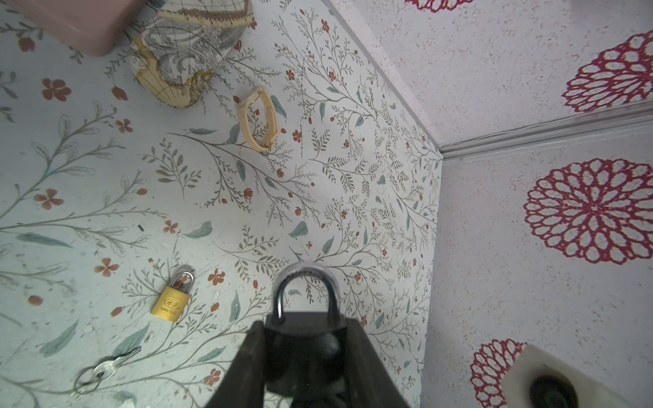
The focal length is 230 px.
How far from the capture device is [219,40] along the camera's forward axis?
0.751ft

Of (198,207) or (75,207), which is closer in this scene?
(75,207)

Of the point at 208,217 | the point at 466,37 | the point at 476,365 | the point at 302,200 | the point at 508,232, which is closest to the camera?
the point at 208,217

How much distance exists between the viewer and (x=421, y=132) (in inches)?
23.46

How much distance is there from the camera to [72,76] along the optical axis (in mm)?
184

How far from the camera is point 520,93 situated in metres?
0.50

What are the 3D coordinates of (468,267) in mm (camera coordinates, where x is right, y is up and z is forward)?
(415, -157, 583)

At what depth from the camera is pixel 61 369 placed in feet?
0.56

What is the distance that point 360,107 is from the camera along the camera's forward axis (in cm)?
42.9

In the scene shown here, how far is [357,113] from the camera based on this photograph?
16.63 inches

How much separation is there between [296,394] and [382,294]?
0.40m

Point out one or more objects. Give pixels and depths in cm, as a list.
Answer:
- black padlock (303, 330): 8.5 cm
- desk (105, 159): 19.5 cm
- brass padlock (171, 303): 21.1 cm

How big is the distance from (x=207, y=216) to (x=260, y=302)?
4.60 inches

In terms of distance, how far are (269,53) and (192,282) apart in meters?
0.28

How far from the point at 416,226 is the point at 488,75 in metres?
0.34

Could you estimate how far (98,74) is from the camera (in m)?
0.19

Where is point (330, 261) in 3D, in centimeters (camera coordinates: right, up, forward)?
(3.5, -8.8, 35.8)

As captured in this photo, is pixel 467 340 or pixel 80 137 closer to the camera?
pixel 80 137
